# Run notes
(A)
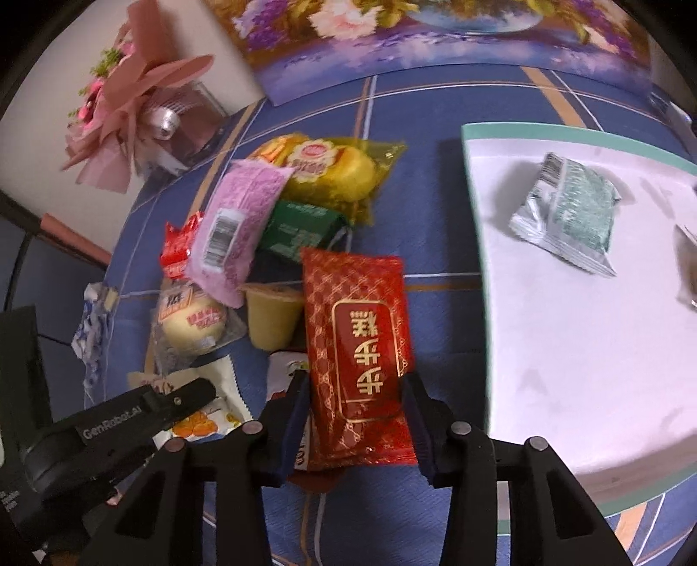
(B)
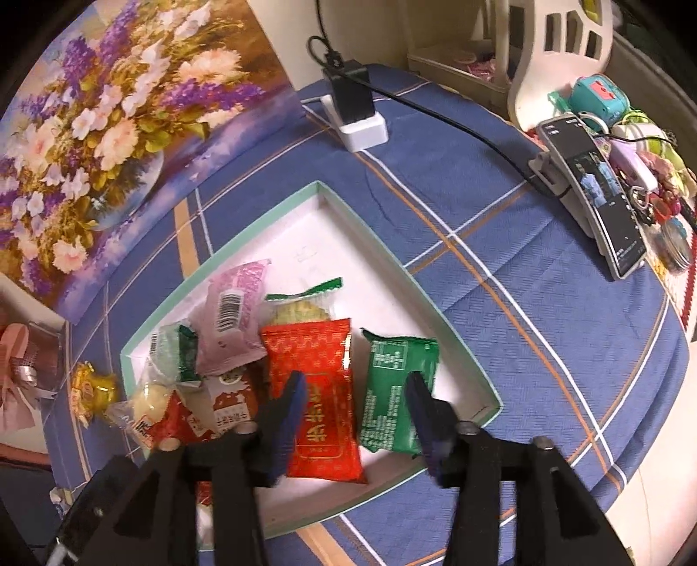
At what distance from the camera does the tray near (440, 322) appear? About 0.165 m
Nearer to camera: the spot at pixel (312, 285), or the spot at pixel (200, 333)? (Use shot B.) The spot at pixel (200, 333)
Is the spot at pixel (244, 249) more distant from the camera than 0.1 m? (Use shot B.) Yes
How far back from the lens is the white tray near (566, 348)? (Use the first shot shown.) About 0.106 m
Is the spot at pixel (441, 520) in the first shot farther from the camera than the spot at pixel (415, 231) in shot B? No
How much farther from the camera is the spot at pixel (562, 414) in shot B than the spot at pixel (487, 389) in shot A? 0.045 m
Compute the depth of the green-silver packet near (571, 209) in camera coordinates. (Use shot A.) About 0.097 m
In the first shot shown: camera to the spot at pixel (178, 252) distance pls About 0.190 m
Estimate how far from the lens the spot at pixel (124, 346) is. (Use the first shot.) About 0.279 m
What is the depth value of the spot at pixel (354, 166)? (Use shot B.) About 0.256 m
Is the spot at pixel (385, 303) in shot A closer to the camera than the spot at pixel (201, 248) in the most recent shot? Yes
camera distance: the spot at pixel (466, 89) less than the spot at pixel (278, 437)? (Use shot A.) No
